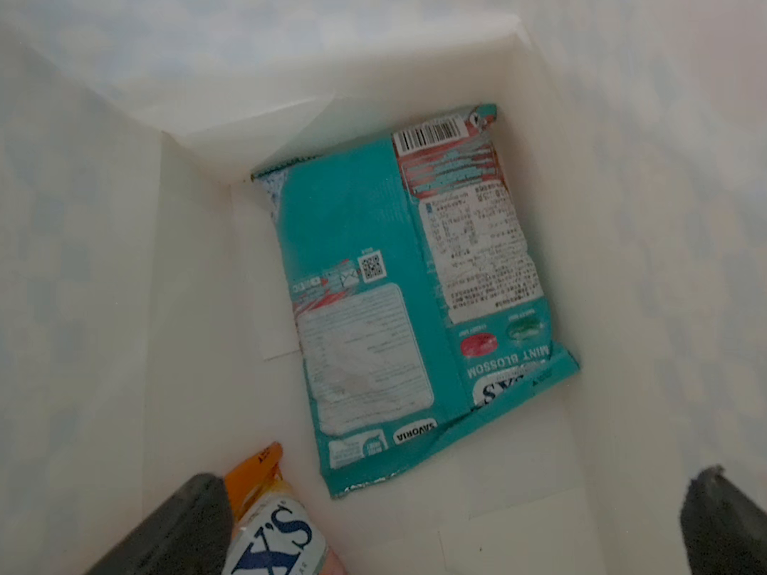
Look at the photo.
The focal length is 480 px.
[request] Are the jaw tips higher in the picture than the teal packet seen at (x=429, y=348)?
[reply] No.
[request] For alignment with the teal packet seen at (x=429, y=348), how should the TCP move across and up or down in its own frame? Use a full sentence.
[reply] It's 0.9cm to the left and 4.9cm down in the gripper's frame.
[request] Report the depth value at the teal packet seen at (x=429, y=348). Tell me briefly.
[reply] Close to 20.9cm.
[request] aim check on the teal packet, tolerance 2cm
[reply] No
